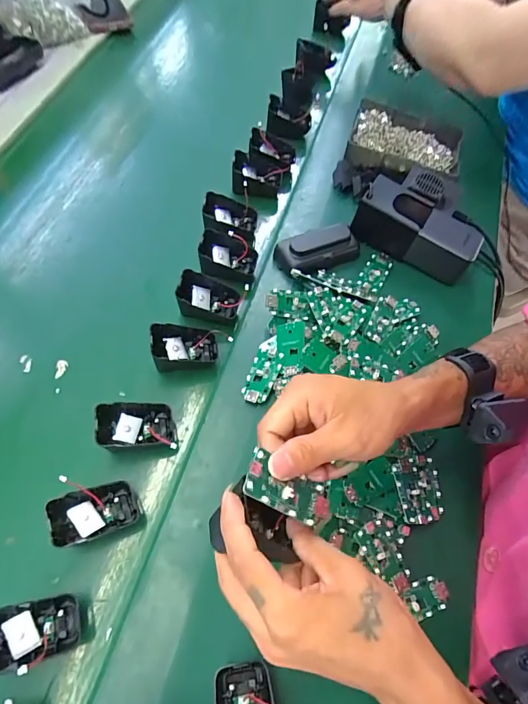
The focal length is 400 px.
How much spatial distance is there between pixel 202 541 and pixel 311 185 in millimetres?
500

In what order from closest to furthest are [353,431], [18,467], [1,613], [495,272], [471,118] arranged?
[353,431] → [1,613] → [18,467] → [495,272] → [471,118]

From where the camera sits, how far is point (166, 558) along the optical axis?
0.333 m

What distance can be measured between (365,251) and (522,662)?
1.533ft

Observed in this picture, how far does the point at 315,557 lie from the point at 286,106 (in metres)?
0.689

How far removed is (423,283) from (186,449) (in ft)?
1.210

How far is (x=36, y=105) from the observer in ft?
2.581

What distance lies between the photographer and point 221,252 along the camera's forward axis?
1.702 ft

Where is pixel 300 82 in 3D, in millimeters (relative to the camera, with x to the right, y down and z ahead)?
(63, -435, 741)

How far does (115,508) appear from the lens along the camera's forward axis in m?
0.357

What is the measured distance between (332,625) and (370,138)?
2.132 feet

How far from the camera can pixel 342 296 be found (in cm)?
47.4

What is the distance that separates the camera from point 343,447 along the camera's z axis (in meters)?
0.255

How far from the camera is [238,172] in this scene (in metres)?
0.577

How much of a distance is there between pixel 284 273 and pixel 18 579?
41.8 centimetres

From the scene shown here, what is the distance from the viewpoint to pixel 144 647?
0.299m

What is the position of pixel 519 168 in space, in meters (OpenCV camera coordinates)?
(0.437, -0.302, 0.719)

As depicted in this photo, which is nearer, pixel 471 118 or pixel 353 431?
pixel 353 431

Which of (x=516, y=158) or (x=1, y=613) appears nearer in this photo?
(x=1, y=613)

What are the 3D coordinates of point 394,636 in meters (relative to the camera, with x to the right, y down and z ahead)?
(0.071, 0.156, 0.195)

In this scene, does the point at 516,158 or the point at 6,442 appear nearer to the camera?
the point at 6,442

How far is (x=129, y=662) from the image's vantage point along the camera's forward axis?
294mm

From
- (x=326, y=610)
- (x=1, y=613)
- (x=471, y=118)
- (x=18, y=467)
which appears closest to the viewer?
(x=326, y=610)
